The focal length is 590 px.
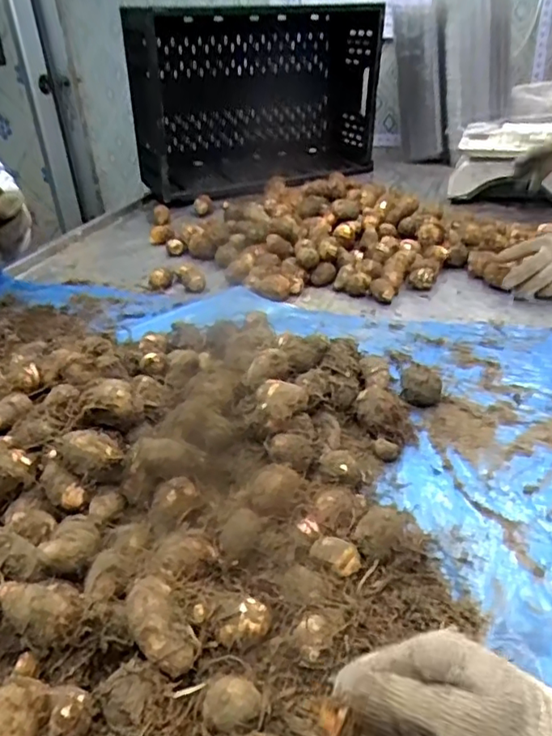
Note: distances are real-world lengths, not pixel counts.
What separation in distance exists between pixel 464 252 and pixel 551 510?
0.54m

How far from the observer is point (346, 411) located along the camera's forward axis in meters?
0.63

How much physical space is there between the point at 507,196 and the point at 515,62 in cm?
28.2

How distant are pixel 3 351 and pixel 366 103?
1.19 metres

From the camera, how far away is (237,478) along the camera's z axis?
54.1 centimetres

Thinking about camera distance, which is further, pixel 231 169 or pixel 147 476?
pixel 231 169

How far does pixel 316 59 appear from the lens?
147.7 centimetres

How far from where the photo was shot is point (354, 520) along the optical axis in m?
0.48

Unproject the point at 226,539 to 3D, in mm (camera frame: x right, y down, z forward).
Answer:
(-39, 136, 464)

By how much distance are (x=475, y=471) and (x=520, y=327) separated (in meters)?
0.31

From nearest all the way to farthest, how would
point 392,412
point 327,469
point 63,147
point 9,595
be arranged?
point 9,595, point 327,469, point 392,412, point 63,147

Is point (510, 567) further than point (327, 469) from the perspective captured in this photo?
No

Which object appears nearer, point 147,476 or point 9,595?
point 9,595

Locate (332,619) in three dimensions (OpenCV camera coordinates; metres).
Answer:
(0.039, 0.173, 0.401)

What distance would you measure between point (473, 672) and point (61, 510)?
1.196 ft

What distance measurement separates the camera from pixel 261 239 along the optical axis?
1025 mm

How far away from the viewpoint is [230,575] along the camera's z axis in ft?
1.51

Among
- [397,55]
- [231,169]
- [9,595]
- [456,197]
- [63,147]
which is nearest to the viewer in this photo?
[9,595]

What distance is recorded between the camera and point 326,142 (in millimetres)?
1541

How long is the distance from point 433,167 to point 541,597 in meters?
1.15

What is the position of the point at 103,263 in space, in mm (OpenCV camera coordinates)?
(-329, -199, 1126)

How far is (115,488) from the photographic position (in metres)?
0.51

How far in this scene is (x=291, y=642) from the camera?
1.292ft
